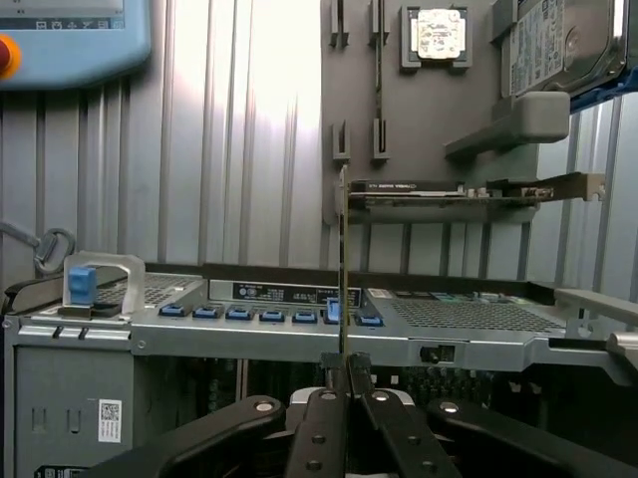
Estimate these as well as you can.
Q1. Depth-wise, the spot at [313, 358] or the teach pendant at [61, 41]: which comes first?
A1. The spot at [313, 358].

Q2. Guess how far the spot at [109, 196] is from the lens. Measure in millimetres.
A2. 375 millimetres.

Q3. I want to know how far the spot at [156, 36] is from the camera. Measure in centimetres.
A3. 36.6 centimetres.

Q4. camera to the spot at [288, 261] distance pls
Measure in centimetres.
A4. 38.3 centimetres.

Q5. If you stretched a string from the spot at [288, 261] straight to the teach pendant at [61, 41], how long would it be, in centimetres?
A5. 27.3 centimetres.

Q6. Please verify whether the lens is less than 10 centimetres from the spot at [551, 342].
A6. No.

